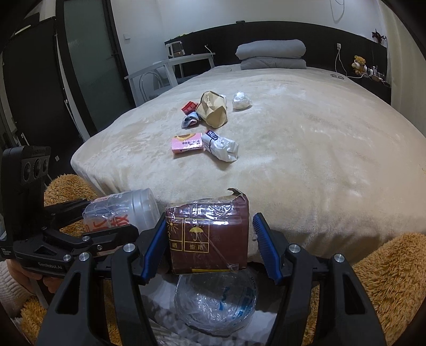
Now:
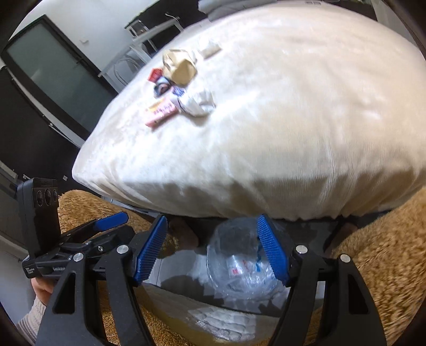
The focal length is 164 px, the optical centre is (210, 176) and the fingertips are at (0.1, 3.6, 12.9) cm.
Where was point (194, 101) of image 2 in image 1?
[225, 149]
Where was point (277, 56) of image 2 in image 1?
[296, 131]
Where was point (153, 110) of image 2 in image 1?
[182, 140]
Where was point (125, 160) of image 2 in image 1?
[139, 172]
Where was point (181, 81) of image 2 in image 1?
[211, 124]
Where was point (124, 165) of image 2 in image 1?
[138, 176]
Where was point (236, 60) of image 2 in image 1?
[263, 124]
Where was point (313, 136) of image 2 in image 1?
[307, 201]
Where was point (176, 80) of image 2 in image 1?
[207, 121]
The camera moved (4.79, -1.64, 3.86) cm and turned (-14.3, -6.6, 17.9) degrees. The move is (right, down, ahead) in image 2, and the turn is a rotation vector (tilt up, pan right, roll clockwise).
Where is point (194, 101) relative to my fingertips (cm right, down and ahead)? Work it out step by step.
Match in image 1: (225, 149)
Lens distortion: small
Without the rotation = (225, 149) rotated by (14.3, 6.6, -17.9) degrees = (229, 97)
Shift in x = 229 - 194 = 35 px
Pixels from centre = 229 - 210 = 19 px
Depth = (focal length * move right - pixels from centre * move ahead) / shift = (164 * 4.79 - 19 * 3.86) / 35 = (785.56 - 73.34) / 35 = 712.22 / 35 = 20.3 cm
Right of the camera: about -2.2 cm
Down from the camera: about -10.1 cm
Offset = (right, down, depth) - fingertips = (-2.2, -10.1, 20.3) - (0.1, 3.6, 12.9) = (-2.3, -13.7, 7.4) cm
If I closed now, would that point be between the fingertips? no
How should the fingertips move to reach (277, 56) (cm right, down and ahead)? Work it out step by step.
Match in image 1: (296, 131)
Lens distortion: too large to triangulate
Estimated depth: about 19.9 cm
Right of the camera: about 11.0 cm
Down from the camera: about -19.7 cm
Offset = (right, down, depth) - fingertips = (11.0, -19.7, 19.9) - (0.1, 3.6, 12.9) = (10.9, -23.3, 7.0) cm
If I closed now, would that point be between the fingertips? no
